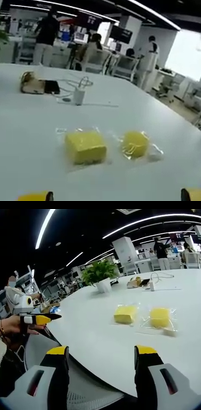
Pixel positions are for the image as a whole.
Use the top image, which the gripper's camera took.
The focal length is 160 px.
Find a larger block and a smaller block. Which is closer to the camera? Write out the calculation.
Larger block: at (85, 146), depth ≈ 36.2 cm
Smaller block: at (135, 143), depth ≈ 45.4 cm
Depths: 36.2 < 45.4
Closer to the camera: larger block
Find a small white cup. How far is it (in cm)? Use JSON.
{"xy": [78, 96], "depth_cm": 63.4}
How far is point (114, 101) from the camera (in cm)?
80.8
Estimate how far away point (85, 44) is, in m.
3.101
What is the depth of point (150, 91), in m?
4.847
